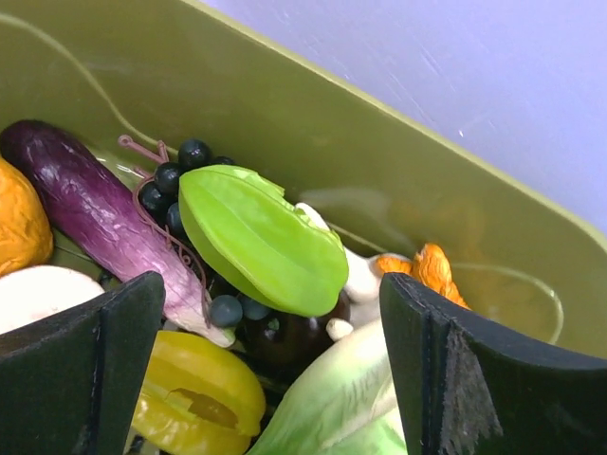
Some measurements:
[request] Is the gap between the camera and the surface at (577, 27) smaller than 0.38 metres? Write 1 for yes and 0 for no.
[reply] 1
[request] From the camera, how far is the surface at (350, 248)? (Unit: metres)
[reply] about 0.282 metres
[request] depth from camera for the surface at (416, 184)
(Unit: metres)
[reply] about 0.217 metres
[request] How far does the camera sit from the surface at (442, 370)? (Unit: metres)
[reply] about 0.092 metres
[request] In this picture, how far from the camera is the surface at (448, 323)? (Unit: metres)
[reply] about 0.092 metres
